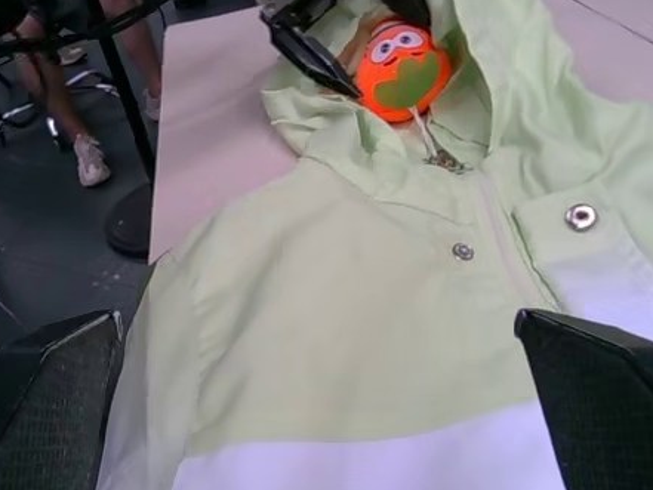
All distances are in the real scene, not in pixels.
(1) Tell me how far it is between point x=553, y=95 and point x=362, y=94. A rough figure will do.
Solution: 12 centimeters
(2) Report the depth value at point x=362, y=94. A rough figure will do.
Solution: 40 centimeters
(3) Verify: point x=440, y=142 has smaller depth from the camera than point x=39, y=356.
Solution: no
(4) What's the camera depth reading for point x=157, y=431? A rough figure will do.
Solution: 22 centimeters
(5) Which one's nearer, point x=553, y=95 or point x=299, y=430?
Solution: point x=299, y=430
